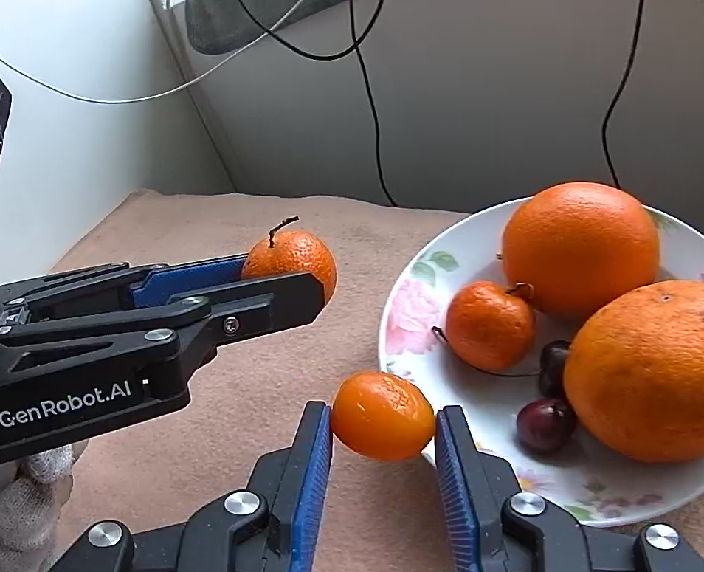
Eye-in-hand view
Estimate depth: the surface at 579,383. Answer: 136 millimeters
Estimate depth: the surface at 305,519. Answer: 76 millimeters
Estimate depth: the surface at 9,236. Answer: 364 millimeters
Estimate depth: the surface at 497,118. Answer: 369 millimeters
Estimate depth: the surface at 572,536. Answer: 63 millimeters
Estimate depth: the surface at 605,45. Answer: 278 millimeters
